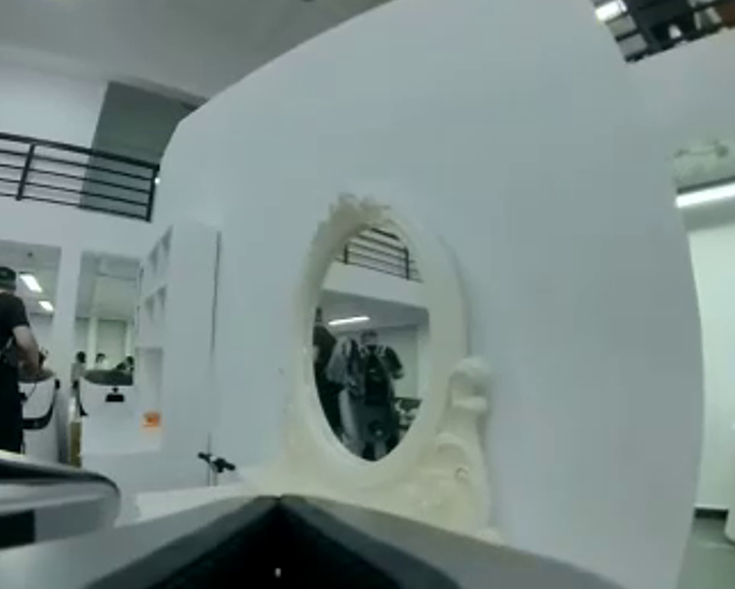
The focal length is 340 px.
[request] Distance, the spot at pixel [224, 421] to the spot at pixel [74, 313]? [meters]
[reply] about 2.75 m
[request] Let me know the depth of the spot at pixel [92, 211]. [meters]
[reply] about 2.99 m
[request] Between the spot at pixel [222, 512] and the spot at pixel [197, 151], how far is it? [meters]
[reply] about 2.73 m
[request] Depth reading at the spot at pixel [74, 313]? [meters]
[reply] about 2.72 m
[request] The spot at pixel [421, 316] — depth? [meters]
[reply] about 0.74 m
